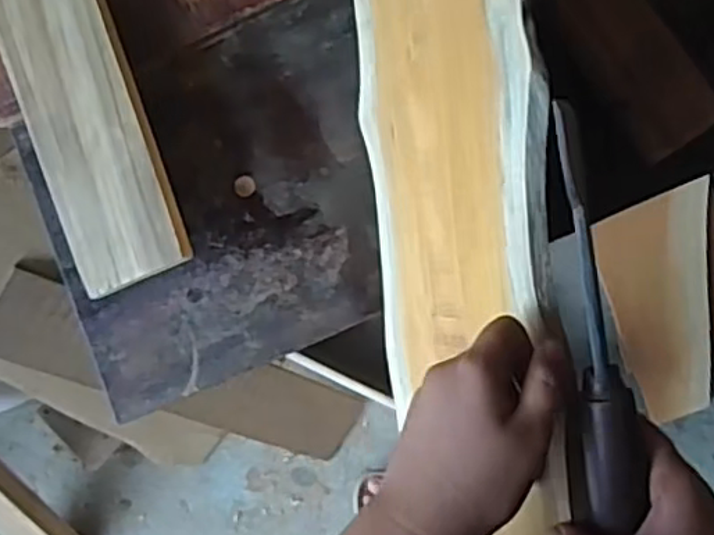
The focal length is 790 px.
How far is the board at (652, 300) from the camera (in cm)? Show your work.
Endpoints: (655, 196), (658, 425)
Real size ≈ 36.6 cm
Apparent size = √((658 - 655)² + (425 - 196)²) = 229 px
Depth = focal length × real size / apparent size = 790 × 36.6 / 229 = 126.3 cm
